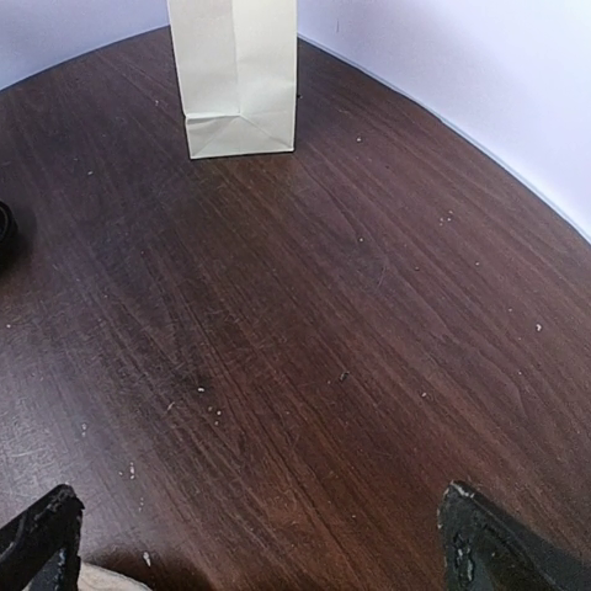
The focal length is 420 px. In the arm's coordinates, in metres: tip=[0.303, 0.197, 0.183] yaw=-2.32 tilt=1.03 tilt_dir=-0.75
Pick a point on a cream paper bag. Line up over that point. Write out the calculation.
Cream paper bag: pixel (237, 46)
Where the gripper would land: (262, 539)
Offset right in the image ≈ -0.015 m
Offset up in the image ≈ 0.360 m
Image right, in the arm's axes = (cos(yaw), sin(yaw)) = (cos(-2.32), sin(-2.32)) = (-0.681, -0.732)
Image up, in the arm's axes = (-sin(yaw), cos(yaw)) = (0.732, -0.681)
Move = offset right · image right + offset up · image up = -0.015 · (-0.681, -0.732) + 0.360 · (0.732, -0.681) = (0.274, -0.234) m
New position = tip + move = (0.303, 0.197) + (0.274, -0.234) = (0.577, -0.037) m
Distance to move = √(0.274² + (-0.234)²) = 0.360 m
Lined up before moving (within 0.02 m)? 0.360 ≥ 0.02, so no
